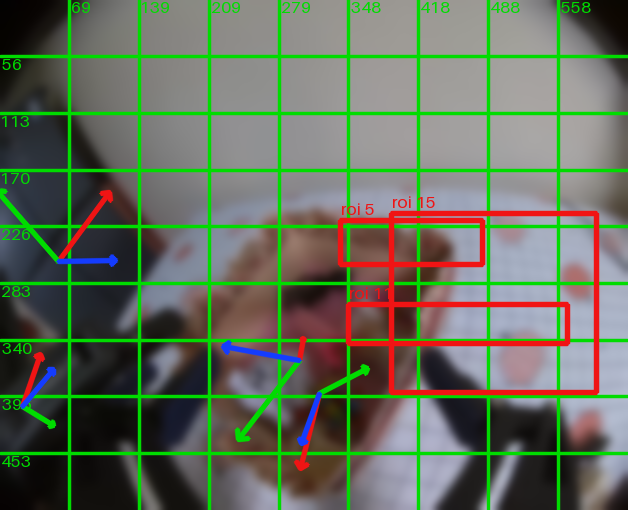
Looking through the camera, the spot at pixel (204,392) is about 3.0 inches away.
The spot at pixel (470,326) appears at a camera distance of 9.5 inches.
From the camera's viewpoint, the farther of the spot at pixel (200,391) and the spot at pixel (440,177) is the spot at pixel (440,177).
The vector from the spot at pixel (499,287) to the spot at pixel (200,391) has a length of 13.0 inches.
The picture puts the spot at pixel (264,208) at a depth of 24.4 inches.
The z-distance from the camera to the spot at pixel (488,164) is 13.4 inches.
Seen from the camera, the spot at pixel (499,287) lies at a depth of 9.6 inches.
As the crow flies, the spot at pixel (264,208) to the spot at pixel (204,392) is 23.3 inches.
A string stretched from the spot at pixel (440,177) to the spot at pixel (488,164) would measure 4.3 inches.
